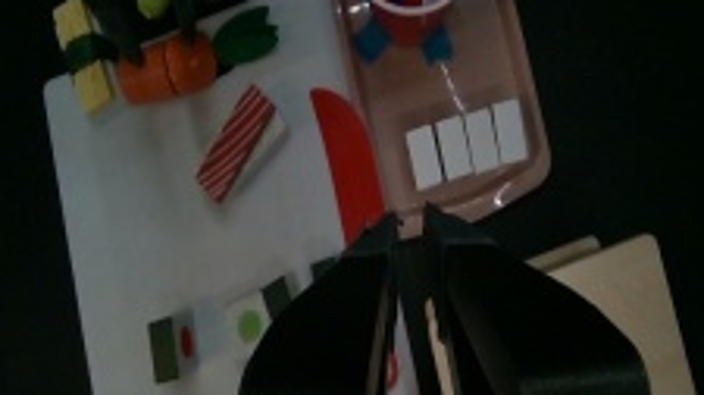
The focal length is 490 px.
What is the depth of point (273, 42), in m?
0.418
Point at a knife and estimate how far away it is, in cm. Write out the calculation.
Location: (348, 142)
Opposite edges: (330, 166), (373, 156)
Apparent size = √((373 − 330)² + (166 − 156)²) = 44 px
Real size ≈ 3.7 cm
Distance from the camera = focal length × real size ÷ apparent size = 490 × 3.7 ÷ 44 = 41.2 cm
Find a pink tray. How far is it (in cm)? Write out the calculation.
Location: (398, 92)
Opposite edges: (352, 86), (523, 47)
Apparent size = √((523 − 352)² + (86 − 47)²) = 175 px
Real size ≈ 14.7 cm
Distance from the camera = focal length × real size ÷ apparent size = 490 × 14.7 ÷ 175 = 41.2 cm
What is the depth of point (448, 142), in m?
0.385
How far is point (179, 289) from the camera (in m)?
0.419
